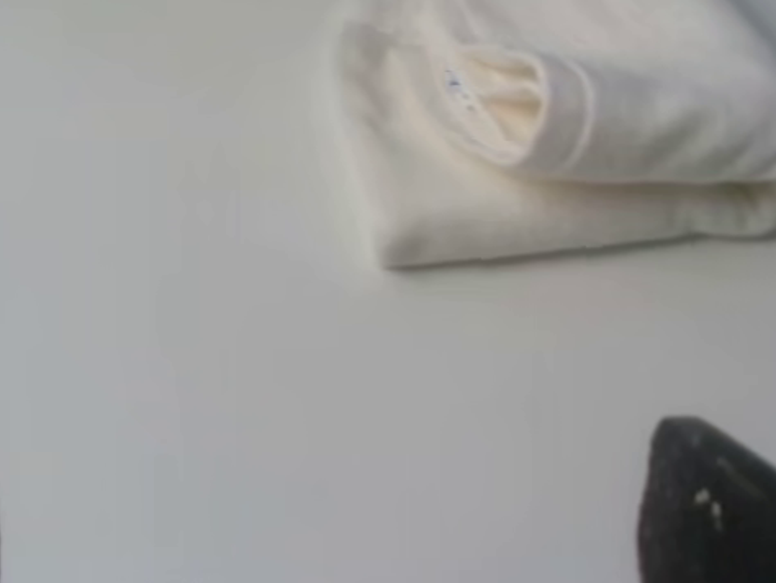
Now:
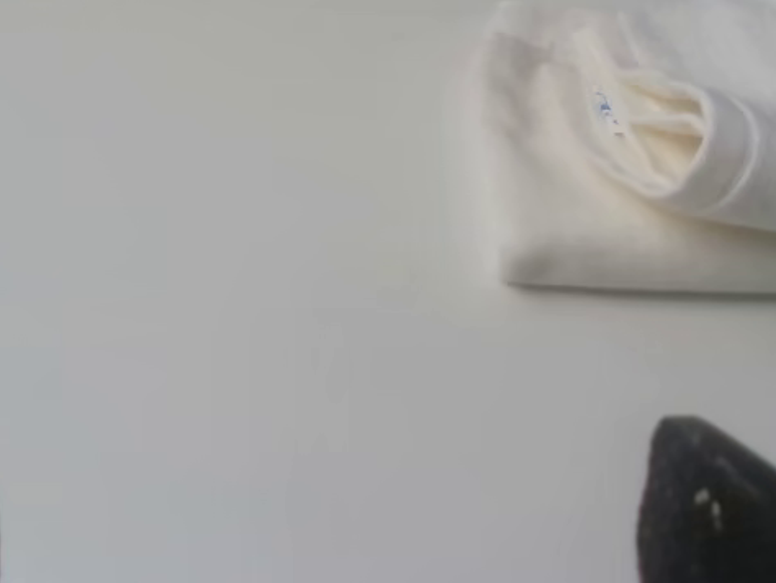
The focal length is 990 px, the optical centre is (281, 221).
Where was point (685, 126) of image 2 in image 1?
[525, 93]
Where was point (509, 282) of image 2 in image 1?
[388, 266]
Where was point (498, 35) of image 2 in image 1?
[345, 25]
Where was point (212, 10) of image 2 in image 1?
[59, 34]
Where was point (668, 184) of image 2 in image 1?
[519, 150]
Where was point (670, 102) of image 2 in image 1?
[510, 71]
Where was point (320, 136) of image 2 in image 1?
[185, 148]
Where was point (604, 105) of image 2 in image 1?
[453, 81]
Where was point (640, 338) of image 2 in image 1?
[515, 300]
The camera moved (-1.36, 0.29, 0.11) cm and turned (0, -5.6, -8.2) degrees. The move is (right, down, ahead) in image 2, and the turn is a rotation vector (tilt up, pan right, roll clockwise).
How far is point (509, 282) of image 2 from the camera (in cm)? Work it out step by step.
Match in image 1: (388, 266)
Lens distortion: small
Corrected for the turn = (388, 266) rotated by (0, 5.6, 8.2) degrees = (479, 289)
Disparity in x = 479 − 509 = -30 px
Pixels from centre = 479 − 281 = 198 px
Depth = (focal length × move right − pixels from centre × move ahead) / disparity = (990 × (-1.36) − 198 × 0.11) / (-30) = (-1346.4 − 21.78) / (-30) = -1368.18 / (-30) = 45.6 cm
